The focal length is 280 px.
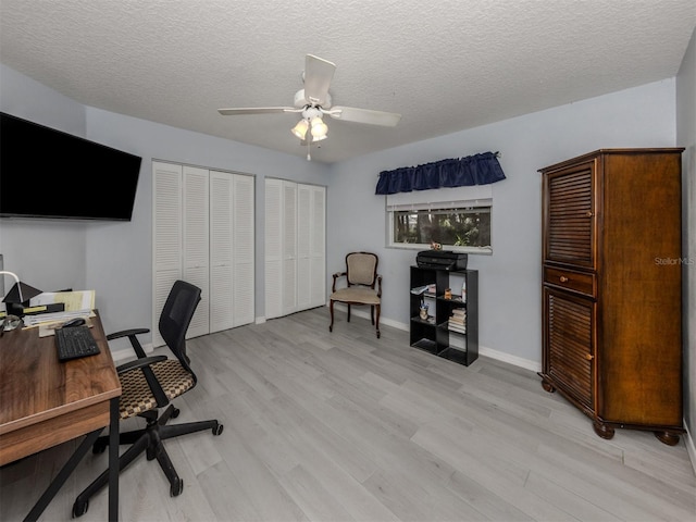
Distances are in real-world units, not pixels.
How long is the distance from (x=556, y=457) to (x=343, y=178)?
4.03 metres

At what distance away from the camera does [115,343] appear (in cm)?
284

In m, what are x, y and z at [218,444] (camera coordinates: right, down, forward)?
(-0.83, 1.17, 1.78)

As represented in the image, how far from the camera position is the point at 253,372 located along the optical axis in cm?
265

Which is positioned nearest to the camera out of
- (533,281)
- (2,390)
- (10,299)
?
(2,390)

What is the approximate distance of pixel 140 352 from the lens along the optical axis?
68.1 inches

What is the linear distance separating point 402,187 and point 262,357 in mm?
2619

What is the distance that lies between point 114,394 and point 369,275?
10.7 ft

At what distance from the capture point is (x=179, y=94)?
7.64 feet

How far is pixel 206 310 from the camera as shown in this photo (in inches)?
138

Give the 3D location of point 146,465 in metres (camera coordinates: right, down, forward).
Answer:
(-1.16, 1.18, 1.61)

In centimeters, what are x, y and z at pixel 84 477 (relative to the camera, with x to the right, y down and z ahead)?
(-145, 119, 153)

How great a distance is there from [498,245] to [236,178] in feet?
10.8

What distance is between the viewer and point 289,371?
8.79 ft

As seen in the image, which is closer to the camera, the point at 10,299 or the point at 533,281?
the point at 10,299

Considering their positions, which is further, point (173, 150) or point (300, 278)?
point (300, 278)

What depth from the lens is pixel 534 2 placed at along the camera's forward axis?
140cm

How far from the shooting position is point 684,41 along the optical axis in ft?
5.51

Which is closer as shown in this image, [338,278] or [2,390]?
[2,390]

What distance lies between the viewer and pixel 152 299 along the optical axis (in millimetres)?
3100

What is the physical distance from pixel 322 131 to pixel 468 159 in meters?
1.87

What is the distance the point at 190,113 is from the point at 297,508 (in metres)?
3.25

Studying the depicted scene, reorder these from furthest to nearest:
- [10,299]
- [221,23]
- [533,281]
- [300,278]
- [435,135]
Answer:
[300,278]
[435,135]
[533,281]
[10,299]
[221,23]
